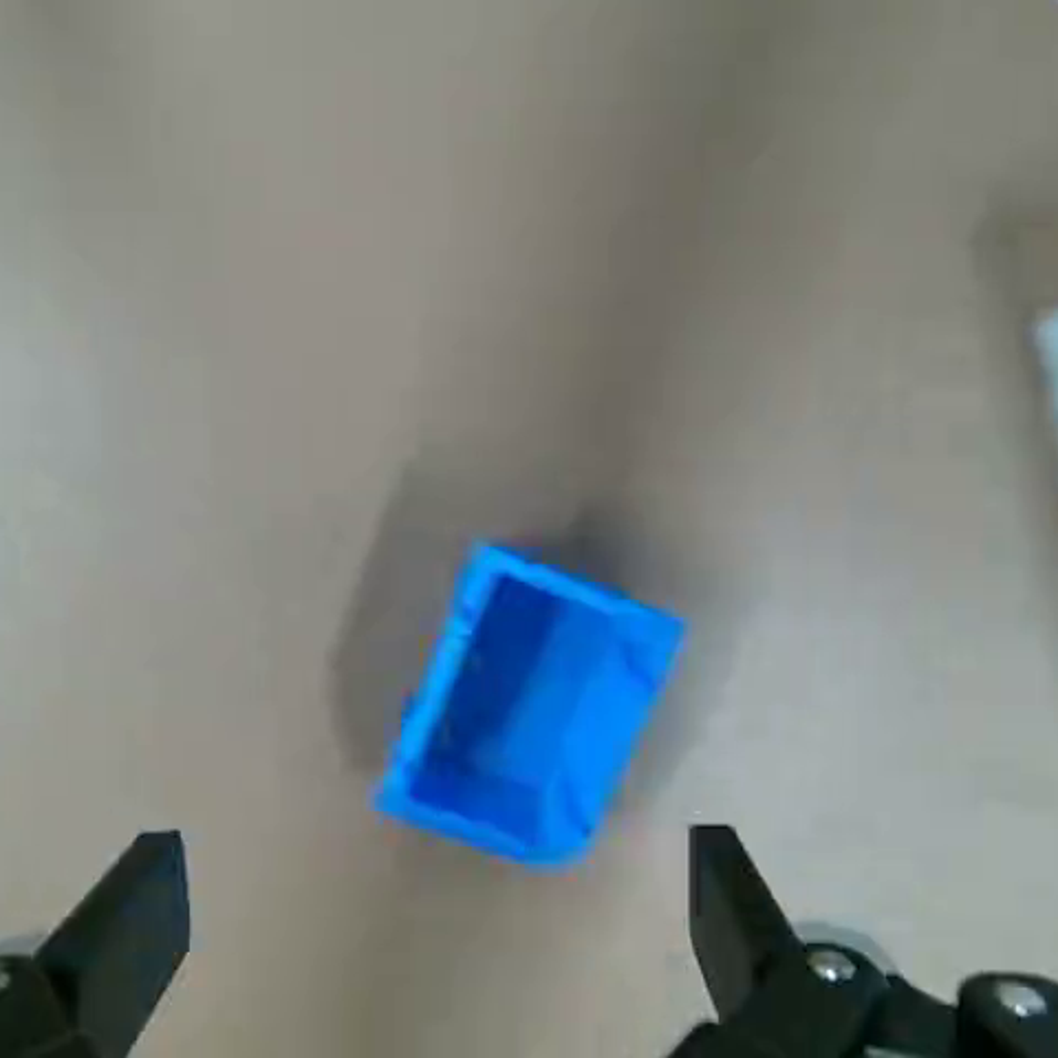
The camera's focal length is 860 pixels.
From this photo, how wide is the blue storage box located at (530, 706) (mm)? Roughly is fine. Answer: roughly 114 mm
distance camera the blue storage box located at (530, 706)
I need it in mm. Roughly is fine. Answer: roughly 522 mm
